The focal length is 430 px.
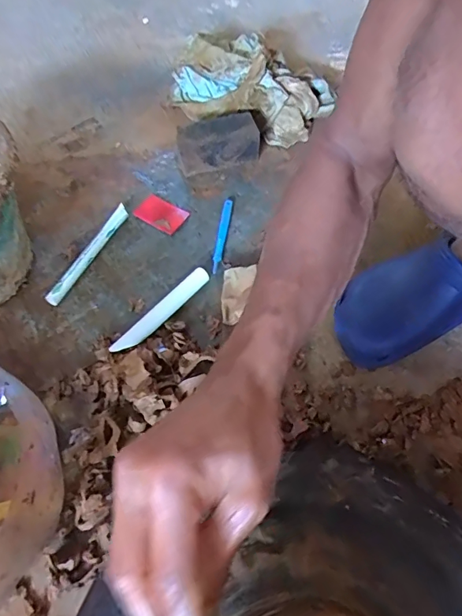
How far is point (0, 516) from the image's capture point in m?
0.41

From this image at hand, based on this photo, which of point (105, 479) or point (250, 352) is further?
point (105, 479)

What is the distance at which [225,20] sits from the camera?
867 millimetres

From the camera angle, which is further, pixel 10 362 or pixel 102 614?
pixel 10 362

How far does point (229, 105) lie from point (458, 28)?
0.60 metres

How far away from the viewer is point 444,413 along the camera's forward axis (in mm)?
465

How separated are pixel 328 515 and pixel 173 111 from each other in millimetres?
630

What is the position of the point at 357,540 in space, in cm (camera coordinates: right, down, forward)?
(9.7, 17.7, 33.0)

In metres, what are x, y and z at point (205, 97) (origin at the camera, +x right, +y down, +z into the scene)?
(-0.040, -0.337, 0.693)

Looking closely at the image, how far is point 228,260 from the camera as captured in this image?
1.871 ft

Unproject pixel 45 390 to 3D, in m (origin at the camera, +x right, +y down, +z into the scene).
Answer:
(-0.213, 0.095, 0.496)

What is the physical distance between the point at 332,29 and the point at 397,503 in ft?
2.86

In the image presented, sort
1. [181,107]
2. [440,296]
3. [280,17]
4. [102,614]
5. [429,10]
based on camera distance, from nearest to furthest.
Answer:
[429,10]
[102,614]
[440,296]
[181,107]
[280,17]

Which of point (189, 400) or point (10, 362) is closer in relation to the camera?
point (189, 400)

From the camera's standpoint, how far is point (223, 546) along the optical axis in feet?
0.74

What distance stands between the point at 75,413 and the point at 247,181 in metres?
0.40

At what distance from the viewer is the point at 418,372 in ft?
1.61

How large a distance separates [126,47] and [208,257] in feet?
1.77

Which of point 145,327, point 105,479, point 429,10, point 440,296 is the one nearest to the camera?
point 429,10

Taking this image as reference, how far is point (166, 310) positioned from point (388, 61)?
0.35 m

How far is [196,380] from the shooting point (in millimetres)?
466

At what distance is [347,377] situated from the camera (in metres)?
0.49

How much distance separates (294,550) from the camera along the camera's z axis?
329 millimetres
